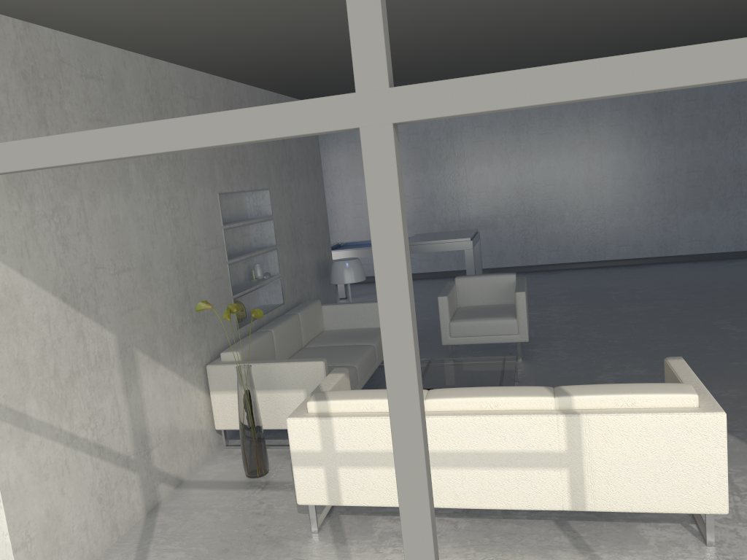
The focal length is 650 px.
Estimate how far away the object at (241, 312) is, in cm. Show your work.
Opposite edges: (237, 299), (241, 322)
Physical size ≈ 17.8 cm
Size in pixels = sqrt((241 - 237)^2 + (322 - 299)^2) = 23 px
Distance from the camera = focal length * physical size / size in pixels = 650 * 17.8 / 23 = 503.0 cm
